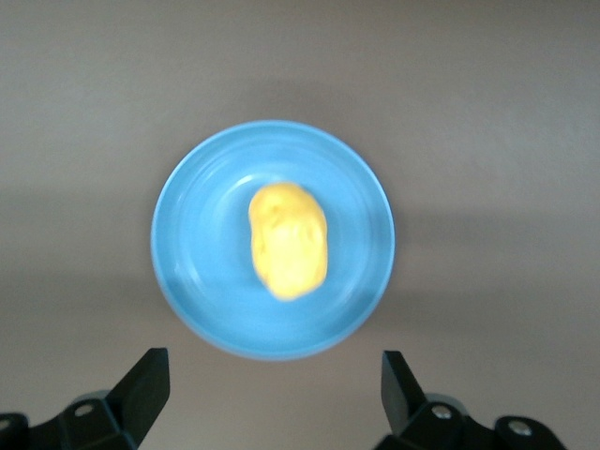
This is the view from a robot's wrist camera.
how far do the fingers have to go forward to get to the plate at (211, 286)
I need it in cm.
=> 15.2 cm along the approach axis.
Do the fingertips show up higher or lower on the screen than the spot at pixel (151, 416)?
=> In the shot, the fingertips appear higher than the spot at pixel (151, 416).
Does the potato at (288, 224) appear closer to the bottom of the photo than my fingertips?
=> No.
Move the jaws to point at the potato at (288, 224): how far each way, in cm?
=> 0.1 cm to the right and 4.9 cm up.
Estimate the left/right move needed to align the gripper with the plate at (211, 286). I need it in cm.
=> 6.7 cm to the left, more or less.
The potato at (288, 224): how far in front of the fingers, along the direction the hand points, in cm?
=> Approximately 11.1 cm.
